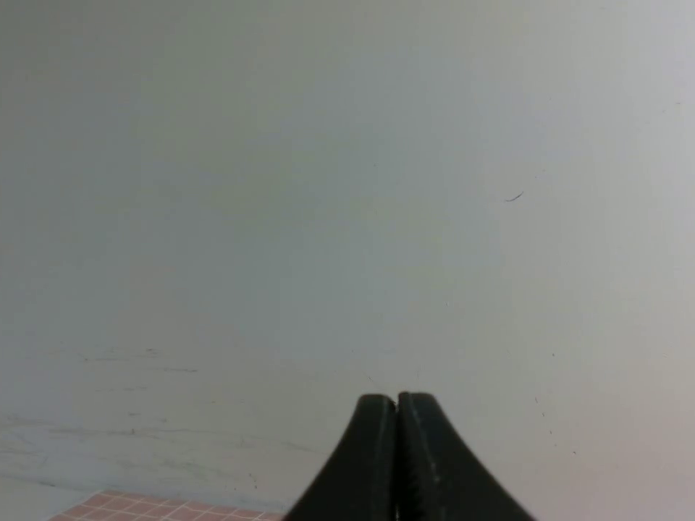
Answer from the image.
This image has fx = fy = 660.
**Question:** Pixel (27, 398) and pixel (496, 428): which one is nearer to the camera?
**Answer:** pixel (496, 428)

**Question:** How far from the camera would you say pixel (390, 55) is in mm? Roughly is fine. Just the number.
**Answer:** 798

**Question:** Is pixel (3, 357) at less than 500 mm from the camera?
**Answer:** No.

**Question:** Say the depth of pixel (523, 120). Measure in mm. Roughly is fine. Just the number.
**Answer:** 760

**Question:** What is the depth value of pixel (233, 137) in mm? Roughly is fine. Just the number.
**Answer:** 873

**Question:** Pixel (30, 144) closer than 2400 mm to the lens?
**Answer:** Yes.

